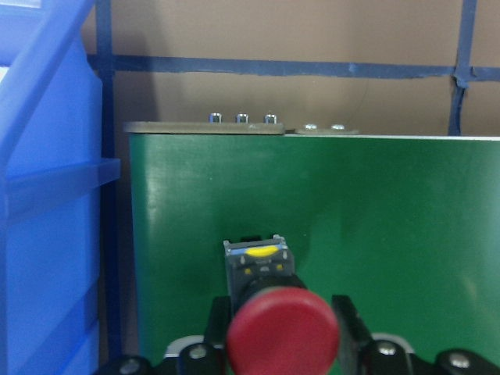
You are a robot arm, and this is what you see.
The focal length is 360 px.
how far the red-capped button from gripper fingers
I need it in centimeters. About 3.0 centimetres from the red-capped button.
